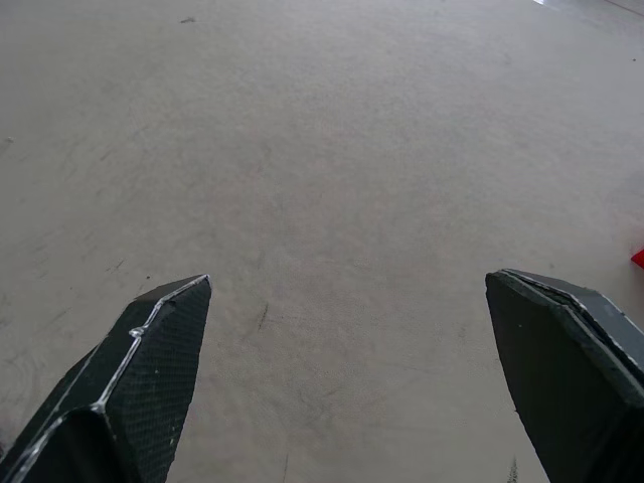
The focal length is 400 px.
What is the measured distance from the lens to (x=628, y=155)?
19.1cm

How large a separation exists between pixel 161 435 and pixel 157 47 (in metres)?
0.236

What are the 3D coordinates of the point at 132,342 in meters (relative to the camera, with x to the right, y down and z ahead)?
(-0.030, 0.017, 0.065)

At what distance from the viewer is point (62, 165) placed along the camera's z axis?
188mm

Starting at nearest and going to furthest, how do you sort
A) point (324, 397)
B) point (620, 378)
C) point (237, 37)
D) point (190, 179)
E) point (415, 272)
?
point (620, 378) → point (324, 397) → point (415, 272) → point (190, 179) → point (237, 37)

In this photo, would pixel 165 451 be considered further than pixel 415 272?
No

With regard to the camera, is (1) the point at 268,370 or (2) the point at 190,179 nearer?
(1) the point at 268,370

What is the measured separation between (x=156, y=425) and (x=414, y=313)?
101mm

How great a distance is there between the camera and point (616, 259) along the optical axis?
0.161m

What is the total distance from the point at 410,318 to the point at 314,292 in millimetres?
37

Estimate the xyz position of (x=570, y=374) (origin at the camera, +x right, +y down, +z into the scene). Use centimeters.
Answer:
(4.3, 2.2, 6.6)

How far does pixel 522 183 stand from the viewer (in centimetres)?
18.2

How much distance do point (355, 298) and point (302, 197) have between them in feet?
0.174

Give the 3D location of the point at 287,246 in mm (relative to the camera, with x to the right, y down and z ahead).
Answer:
(-12, 2, 164)

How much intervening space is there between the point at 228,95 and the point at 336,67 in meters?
0.063

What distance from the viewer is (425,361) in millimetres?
137

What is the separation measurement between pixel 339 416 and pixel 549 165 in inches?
5.99

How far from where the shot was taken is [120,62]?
0.230 metres

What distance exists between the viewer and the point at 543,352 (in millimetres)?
73

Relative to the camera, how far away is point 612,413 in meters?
0.058

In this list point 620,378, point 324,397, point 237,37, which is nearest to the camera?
point 620,378

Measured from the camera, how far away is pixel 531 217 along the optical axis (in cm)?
17.2

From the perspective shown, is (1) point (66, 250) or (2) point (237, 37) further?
(2) point (237, 37)
